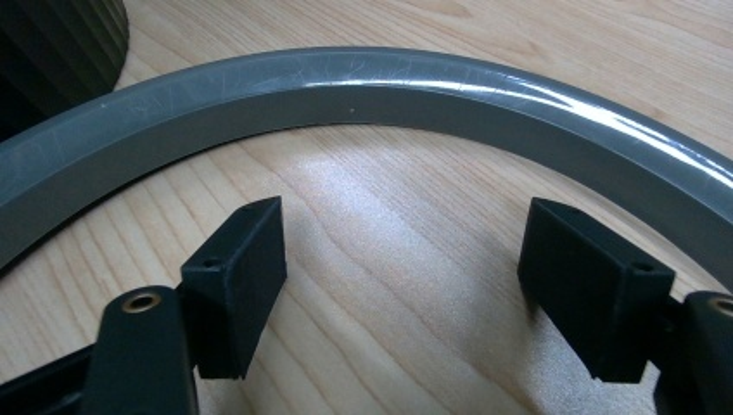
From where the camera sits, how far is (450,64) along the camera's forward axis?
11.7 centimetres

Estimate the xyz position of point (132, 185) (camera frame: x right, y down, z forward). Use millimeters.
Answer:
(-76, -7, 122)

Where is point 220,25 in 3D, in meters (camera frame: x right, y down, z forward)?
(-0.063, -0.079, 0.162)

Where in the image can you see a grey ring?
(389, 85)

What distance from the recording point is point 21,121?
0.113 metres

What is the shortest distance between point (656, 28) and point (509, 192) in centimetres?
11.1

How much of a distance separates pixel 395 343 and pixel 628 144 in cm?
8.7

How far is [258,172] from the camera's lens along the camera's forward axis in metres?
0.124

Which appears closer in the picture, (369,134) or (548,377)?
(548,377)

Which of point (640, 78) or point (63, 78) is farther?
point (640, 78)

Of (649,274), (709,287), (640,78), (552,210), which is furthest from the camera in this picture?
(640,78)

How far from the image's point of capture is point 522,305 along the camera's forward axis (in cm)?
10.1

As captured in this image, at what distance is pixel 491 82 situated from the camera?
11.6cm

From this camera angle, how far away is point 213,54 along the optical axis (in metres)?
0.153

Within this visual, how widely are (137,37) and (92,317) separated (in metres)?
0.120

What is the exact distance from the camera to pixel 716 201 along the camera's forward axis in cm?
9.8

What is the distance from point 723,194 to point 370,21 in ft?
0.443

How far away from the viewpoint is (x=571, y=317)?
0.073 m
